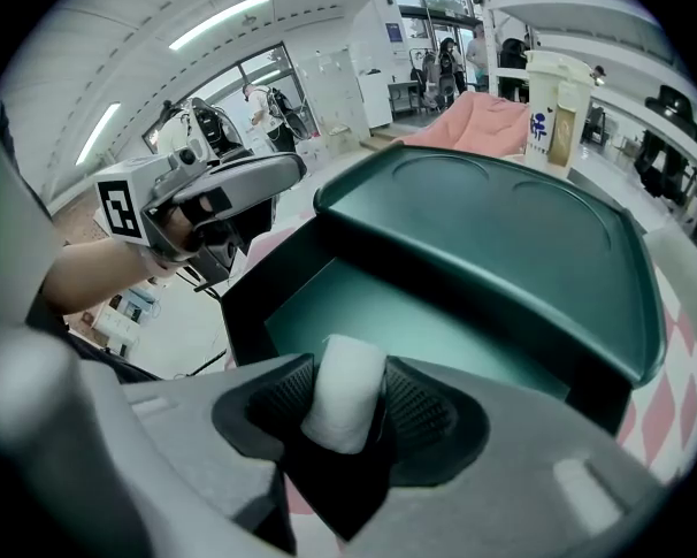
(1) Identify whichever of the white roll and pixel (378, 163) lies farther from the camera.
Solution: Pixel (378, 163).
(2) For this image, determine the depth of pixel (459, 254). No need to be exact.
Solution: About 0.08 m.
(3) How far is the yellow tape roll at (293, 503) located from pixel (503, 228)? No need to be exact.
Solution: Not in view.
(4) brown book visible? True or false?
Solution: False.
